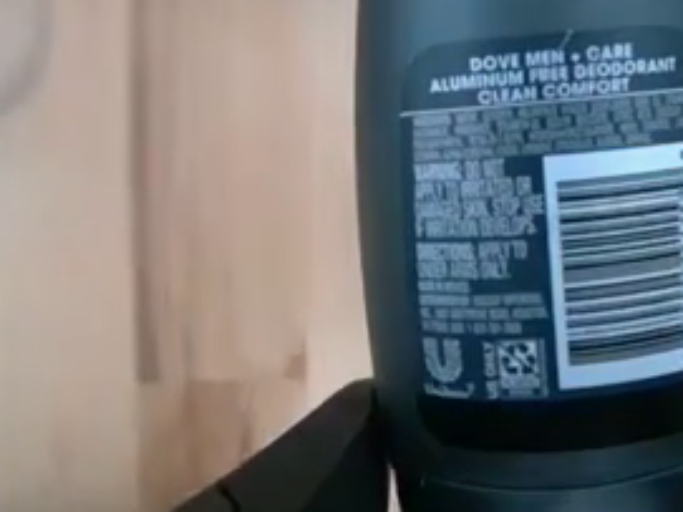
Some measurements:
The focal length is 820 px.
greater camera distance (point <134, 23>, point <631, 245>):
point <134, 23>
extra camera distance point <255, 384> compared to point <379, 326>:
154mm
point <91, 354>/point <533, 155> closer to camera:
point <533, 155>
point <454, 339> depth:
79mm
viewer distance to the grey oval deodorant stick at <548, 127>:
72mm
